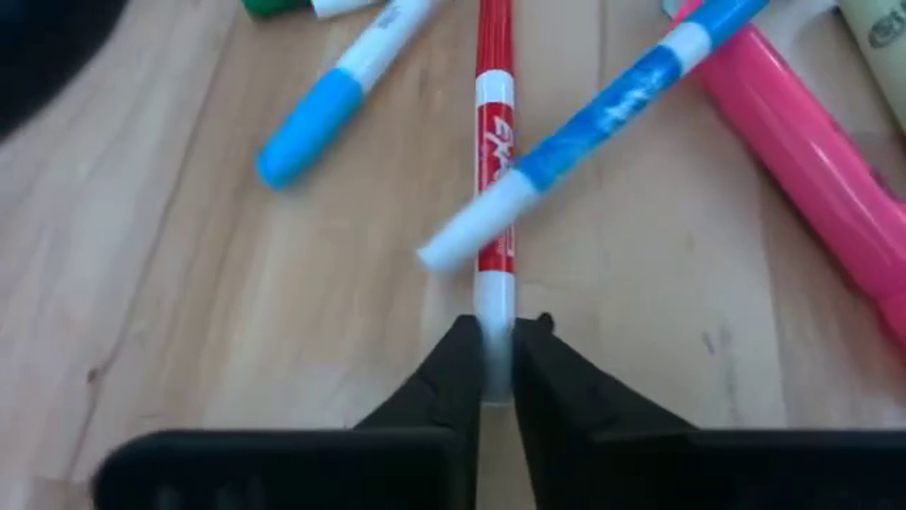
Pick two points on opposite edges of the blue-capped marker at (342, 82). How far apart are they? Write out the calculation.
Real size ≈ 1.2 cm
Opposite edges: (329, 72), (363, 99)
Size in pixels = √((363 - 329)² + (99 - 72)²) = 43 px
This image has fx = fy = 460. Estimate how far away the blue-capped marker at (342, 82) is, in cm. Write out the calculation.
Depth = focal length · real size / size in pixels = 460 · 1.2 / 43 = 12.8 cm
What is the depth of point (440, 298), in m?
0.116
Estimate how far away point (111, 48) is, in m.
0.148
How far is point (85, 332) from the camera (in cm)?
11.5
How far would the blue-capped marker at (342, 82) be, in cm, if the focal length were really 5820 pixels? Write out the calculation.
Depth = focal length · real size / size in pixels = 5820 · 1.2 / 43 = 162.4 cm
